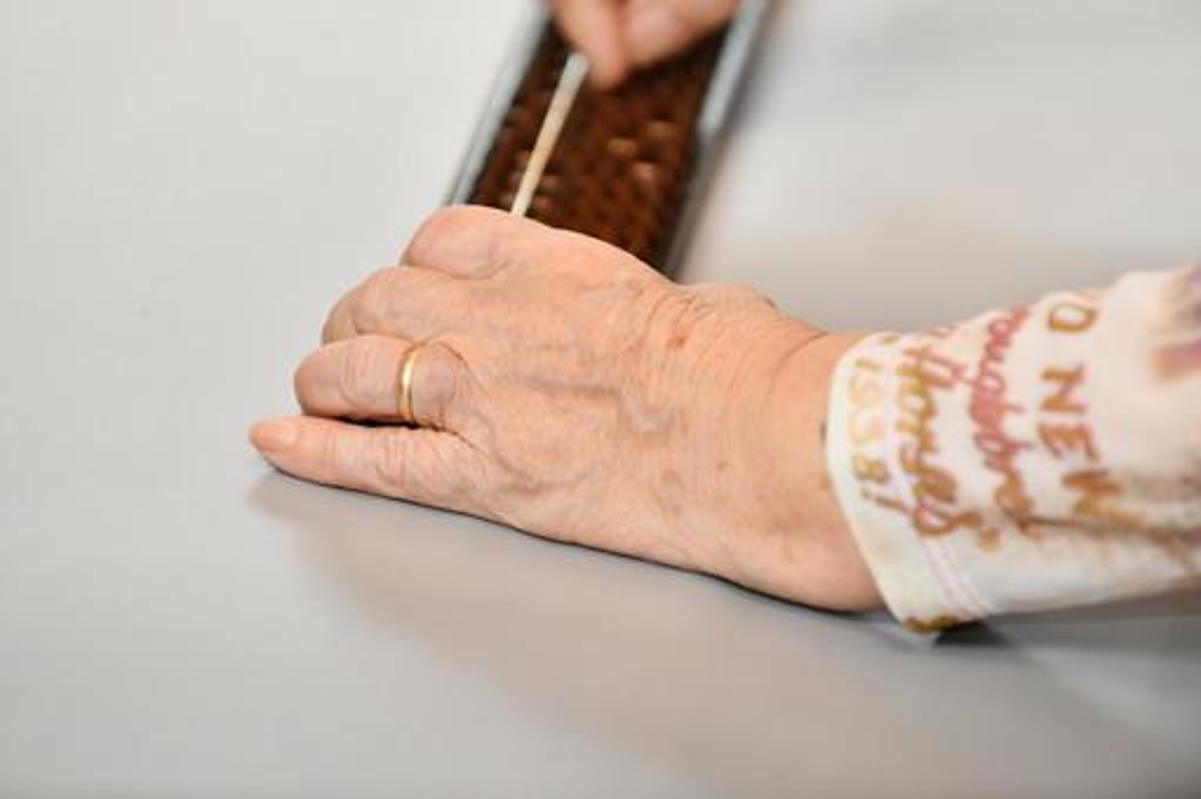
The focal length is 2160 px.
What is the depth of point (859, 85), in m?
0.632
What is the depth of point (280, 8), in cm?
65.0
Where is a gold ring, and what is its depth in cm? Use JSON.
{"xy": [407, 386], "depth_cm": 50.9}
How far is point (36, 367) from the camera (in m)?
0.541
